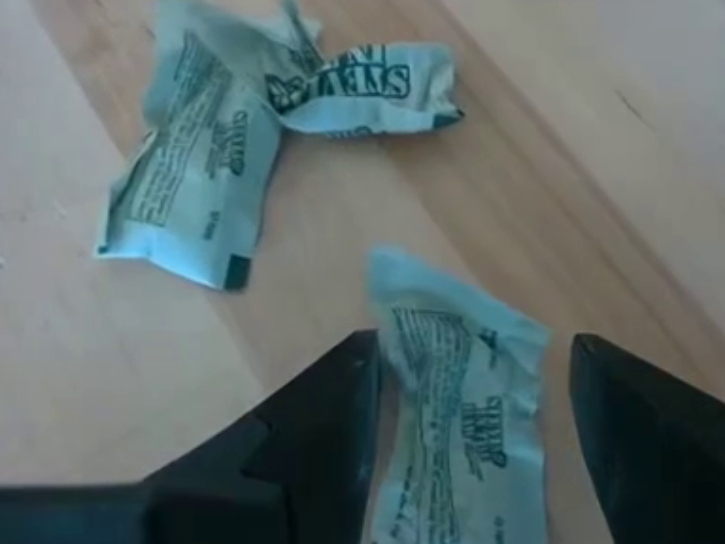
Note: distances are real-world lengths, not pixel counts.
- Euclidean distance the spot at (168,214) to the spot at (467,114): 63 mm
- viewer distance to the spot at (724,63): 133 mm
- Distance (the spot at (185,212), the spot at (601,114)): 88 mm
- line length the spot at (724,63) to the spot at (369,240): 94 mm
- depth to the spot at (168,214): 114 mm
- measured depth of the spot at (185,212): 115 mm
